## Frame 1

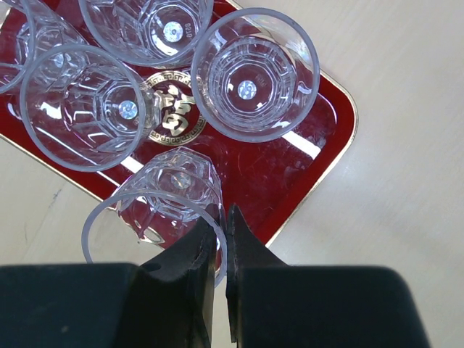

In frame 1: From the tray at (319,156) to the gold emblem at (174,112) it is 0.114 metres.
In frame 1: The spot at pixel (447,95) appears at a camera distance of 0.211 metres.
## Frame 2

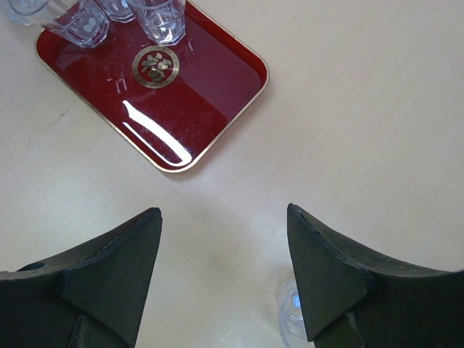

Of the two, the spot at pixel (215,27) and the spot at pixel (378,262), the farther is the spot at pixel (215,27).
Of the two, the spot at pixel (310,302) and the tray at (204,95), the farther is the tray at (204,95).
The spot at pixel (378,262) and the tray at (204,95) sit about 0.288 metres from each other.
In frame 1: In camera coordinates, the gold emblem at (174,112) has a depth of 0.214 metres.
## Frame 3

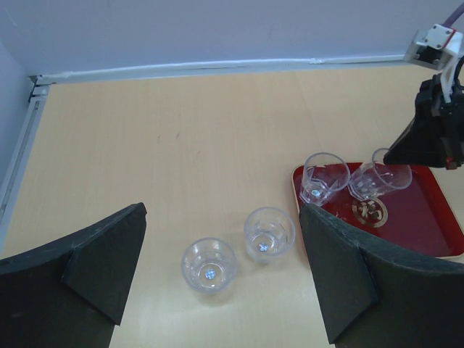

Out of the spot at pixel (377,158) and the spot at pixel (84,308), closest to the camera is the spot at pixel (84,308).
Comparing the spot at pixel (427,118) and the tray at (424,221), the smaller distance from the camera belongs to the spot at pixel (427,118).
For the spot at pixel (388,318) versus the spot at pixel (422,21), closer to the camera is the spot at pixel (388,318).
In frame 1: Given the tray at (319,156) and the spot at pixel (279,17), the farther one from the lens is the tray at (319,156).
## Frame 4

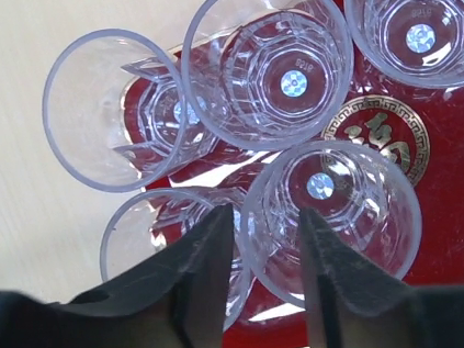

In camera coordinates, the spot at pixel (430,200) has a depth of 0.204 metres.
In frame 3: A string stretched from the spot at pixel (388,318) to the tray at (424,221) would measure 0.447 metres.
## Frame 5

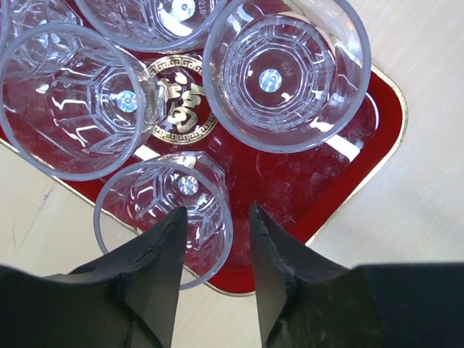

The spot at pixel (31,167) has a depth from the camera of 0.210 metres.
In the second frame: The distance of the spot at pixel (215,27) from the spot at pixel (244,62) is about 0.052 metres.
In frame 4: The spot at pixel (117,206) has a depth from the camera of 0.261 metres.
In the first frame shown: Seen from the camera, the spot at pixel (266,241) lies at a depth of 0.221 metres.
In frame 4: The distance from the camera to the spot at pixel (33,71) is 0.271 metres.
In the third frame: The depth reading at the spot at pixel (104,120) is 0.517 metres.
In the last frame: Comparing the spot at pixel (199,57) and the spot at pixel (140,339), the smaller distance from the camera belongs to the spot at pixel (140,339).
